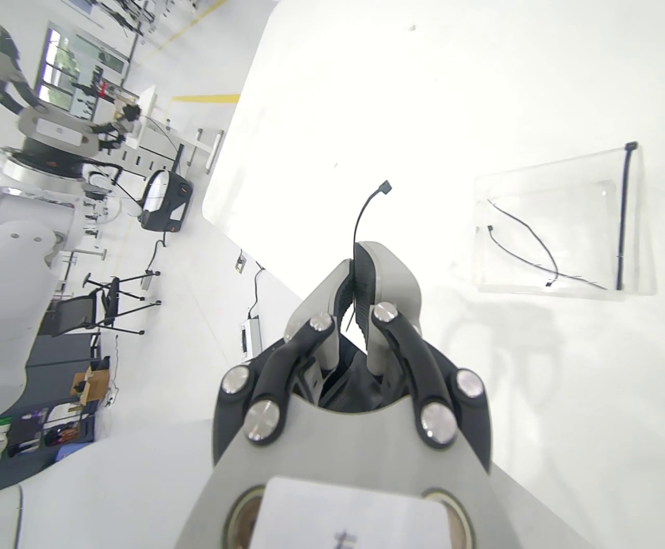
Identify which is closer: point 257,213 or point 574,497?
point 574,497

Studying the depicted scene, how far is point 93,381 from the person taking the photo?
3.275 meters

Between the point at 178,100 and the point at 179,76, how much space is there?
466mm

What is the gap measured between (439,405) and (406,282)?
5.1cm

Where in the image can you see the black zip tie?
[385, 187]

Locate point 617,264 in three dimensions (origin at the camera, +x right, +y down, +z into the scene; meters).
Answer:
(0.191, 0.005, 0.166)

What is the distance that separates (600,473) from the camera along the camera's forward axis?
15.4 cm

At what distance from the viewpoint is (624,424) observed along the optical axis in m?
0.151

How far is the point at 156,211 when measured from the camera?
240.1 cm

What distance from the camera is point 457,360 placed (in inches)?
8.52

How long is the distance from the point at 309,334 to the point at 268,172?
1.554ft

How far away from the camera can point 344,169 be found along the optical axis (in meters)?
0.349

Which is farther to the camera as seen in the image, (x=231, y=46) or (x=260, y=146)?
(x=231, y=46)

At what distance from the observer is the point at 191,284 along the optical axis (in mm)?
2292

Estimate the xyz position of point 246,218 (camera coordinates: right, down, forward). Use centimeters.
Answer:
(-22.9, -8.4, 49.8)

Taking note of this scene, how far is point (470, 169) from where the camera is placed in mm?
239

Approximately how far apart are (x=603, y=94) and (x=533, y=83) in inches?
2.19

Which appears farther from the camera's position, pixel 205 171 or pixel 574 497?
pixel 205 171
